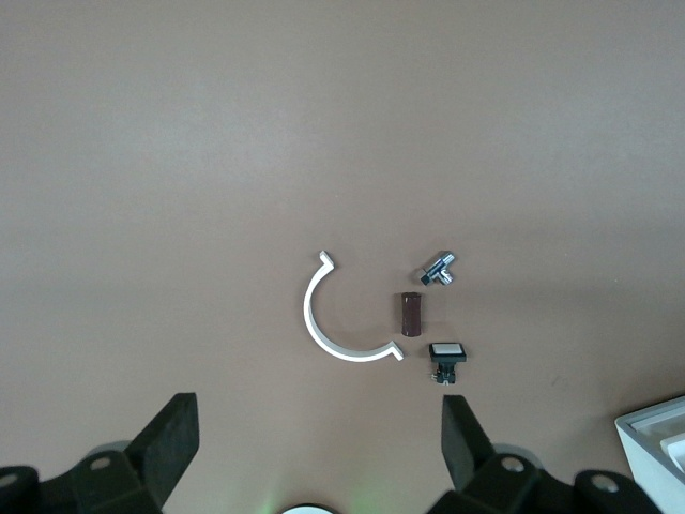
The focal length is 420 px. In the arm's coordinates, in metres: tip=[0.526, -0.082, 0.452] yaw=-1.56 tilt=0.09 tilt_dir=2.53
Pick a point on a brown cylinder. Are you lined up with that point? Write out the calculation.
Brown cylinder: pixel (410, 299)
Spot straight below the gripper: (355, 253)
Gap right in the image: about 0.078 m
Gap up in the image: about -0.066 m
Image right, in the arm's axes = (cos(yaw), sin(yaw)) = (cos(-1.56), sin(-1.56)) = (0.011, -1.000)
Image up, in the arm's axes = (-sin(yaw), cos(yaw)) = (1.000, 0.011)
Move = gap right * image right + gap up * image up = 0.078 * (0.011, -1.000) + (-0.066) * (1.000, 0.011) = (-0.065, -0.079) m
Goal = tip + move = (0.526, -0.082) + (-0.065, -0.079) = (0.461, -0.161) m
Length of the move = sqrt((-0.065)^2 + (-0.079)^2) = 0.102 m
Lined up (within 0.02 m)? 0.102 >= 0.02, so no
